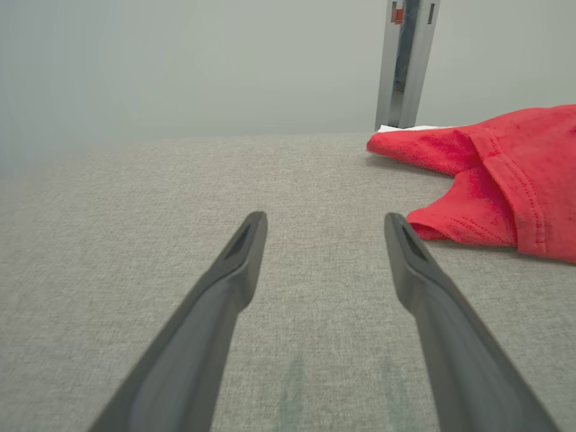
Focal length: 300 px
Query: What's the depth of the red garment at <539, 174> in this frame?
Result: 17.2 cm.
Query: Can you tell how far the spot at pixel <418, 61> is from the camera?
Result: 58.5 cm.
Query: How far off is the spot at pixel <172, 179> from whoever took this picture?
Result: 30.7 cm.
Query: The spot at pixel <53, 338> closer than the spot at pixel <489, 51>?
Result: Yes.
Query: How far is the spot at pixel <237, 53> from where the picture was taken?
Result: 59.0 cm.
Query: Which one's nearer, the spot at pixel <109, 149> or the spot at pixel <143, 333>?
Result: The spot at pixel <143, 333>.
